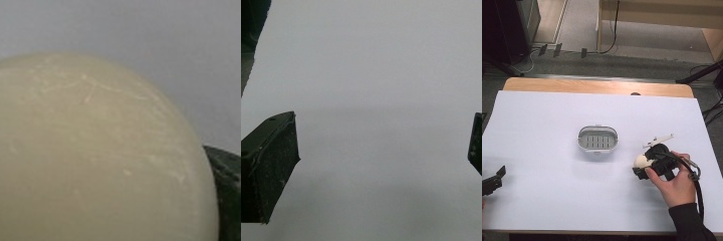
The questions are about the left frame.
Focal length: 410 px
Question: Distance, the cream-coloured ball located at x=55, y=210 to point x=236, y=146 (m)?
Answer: Roughly 0.090 meters in a straight line.

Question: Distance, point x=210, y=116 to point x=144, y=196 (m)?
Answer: Roughly 0.077 meters in a straight line.

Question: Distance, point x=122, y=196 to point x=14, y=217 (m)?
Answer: Roughly 0.021 meters in a straight line.

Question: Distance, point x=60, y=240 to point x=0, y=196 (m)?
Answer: Roughly 0.014 meters in a straight line.

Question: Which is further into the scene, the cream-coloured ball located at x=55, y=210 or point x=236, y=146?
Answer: Point x=236, y=146.

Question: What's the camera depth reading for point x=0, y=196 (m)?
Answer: Maybe 0.073 meters.

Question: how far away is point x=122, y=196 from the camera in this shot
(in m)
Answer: The camera is 0.078 meters from point x=122, y=196.

